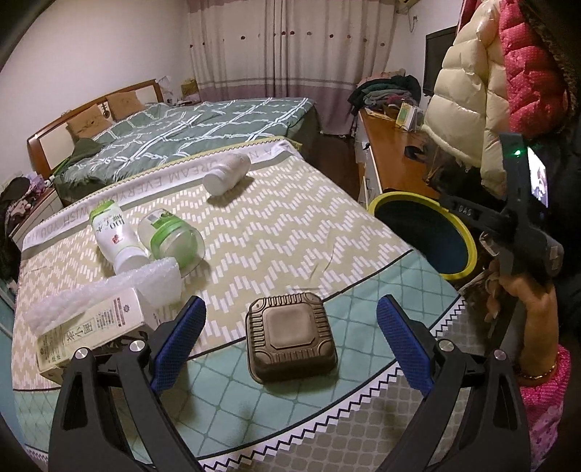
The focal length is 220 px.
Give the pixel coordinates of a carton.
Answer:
(91, 330)

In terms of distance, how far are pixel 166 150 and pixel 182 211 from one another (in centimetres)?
88.3

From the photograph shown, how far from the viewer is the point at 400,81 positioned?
5.442ft

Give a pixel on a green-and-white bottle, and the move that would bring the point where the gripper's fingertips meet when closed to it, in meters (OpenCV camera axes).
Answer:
(113,236), offset (-0.190, -0.038, 0.058)

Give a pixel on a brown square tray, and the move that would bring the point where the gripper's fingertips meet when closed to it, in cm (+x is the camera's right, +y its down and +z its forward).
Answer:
[291,338], offset (0.2, 3.5, 1.5)

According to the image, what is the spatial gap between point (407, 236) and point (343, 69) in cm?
274.5

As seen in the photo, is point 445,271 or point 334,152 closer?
point 445,271

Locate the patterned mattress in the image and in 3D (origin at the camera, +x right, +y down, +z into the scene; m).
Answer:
(276, 232), at (-0.014, -0.008, 0.267)

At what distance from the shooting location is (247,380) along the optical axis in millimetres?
145

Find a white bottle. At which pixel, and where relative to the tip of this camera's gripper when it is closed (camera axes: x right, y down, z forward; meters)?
(227,173), offset (-0.087, -0.131, 0.175)

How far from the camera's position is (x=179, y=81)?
8.146 ft

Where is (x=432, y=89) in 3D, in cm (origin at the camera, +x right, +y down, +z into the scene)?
(107.0, -110.7, 110.6)

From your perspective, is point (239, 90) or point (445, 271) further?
point (239, 90)

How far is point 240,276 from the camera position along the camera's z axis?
219 millimetres

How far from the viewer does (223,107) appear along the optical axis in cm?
168.2

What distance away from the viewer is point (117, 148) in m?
1.117

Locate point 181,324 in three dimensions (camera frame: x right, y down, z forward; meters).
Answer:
(-0.046, 0.037, 0.084)

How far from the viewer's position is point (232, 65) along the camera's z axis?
2347 millimetres

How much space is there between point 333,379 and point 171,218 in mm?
212

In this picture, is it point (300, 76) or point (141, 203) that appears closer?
point (141, 203)

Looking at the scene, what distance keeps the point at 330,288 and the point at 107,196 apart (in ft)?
1.342

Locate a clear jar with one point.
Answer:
[174,240]

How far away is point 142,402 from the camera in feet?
0.133
